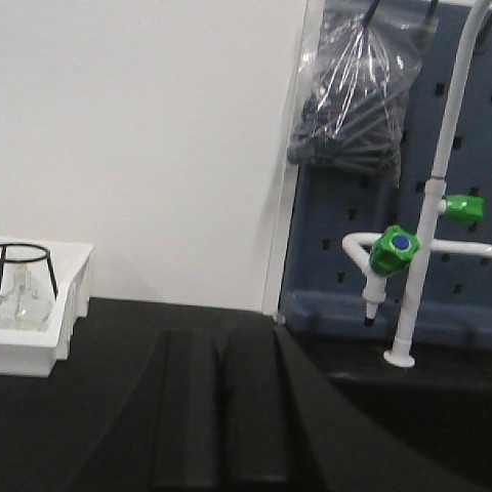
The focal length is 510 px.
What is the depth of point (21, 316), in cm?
67.1
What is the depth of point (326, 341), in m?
0.796
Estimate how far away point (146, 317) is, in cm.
81.9
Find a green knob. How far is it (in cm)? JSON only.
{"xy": [392, 251], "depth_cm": 51.1}
